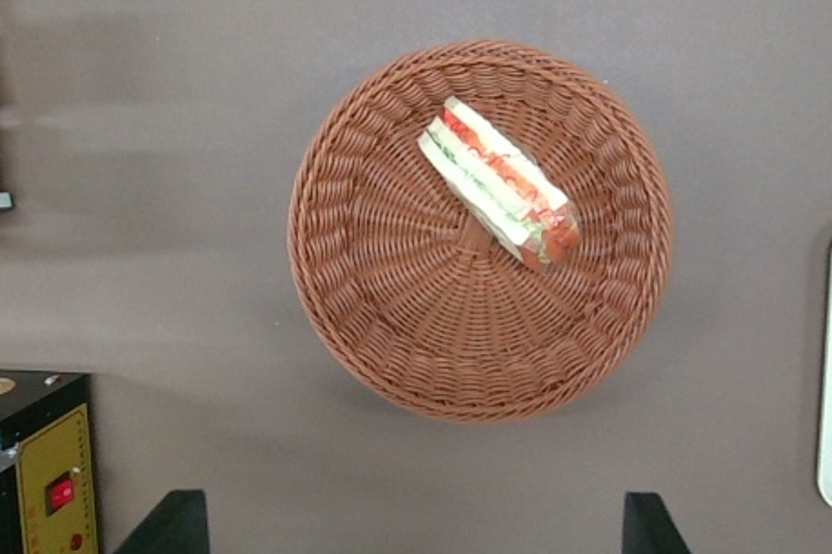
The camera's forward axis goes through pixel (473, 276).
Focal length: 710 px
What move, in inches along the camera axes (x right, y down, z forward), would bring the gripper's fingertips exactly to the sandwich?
[1.1, -4.6, 12.4]

